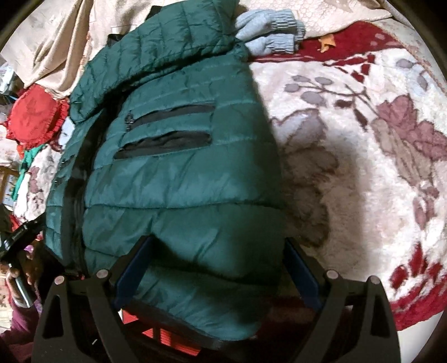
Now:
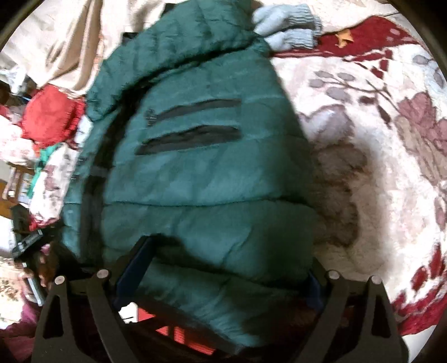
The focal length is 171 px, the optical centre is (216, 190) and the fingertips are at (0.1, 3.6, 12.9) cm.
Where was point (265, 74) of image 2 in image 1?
[241, 79]
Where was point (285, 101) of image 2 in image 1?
[257, 106]
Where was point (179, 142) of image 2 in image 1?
[154, 147]
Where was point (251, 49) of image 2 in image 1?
[231, 54]
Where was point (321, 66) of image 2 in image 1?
[300, 70]
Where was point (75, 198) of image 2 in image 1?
[57, 200]
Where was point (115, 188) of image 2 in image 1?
[95, 192]
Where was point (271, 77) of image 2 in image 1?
[246, 82]
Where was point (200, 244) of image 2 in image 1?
[172, 245]
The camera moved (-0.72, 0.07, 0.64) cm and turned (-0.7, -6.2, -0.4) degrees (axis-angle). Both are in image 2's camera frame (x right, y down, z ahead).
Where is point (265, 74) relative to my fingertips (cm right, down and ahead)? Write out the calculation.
In image 1: (241, 79)
Lens distortion: too large to triangulate
Depth by eye ~ 13.7 cm
Right of the camera ~ 5.0 cm
Down from the camera ~ -11.7 cm
From the fingertips = (right, down, depth) - fingertips = (5.0, -11.7, 13.7) - (0.1, 3.6, 12.9) = (4.9, -15.3, 0.8) cm
Is that point where the fingertips would close? no
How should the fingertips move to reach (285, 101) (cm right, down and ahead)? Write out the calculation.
In image 1: (257, 106)
Lens distortion: too large to triangulate
Depth by eye ~ 11.9 cm
Right of the camera ~ 5.7 cm
Down from the camera ~ -7.4 cm
From the fingertips = (right, down, depth) - fingertips = (5.7, -7.4, 11.9) - (0.1, 3.6, 12.9) = (5.6, -11.0, -1.0) cm
Is that point where the fingertips would close? no
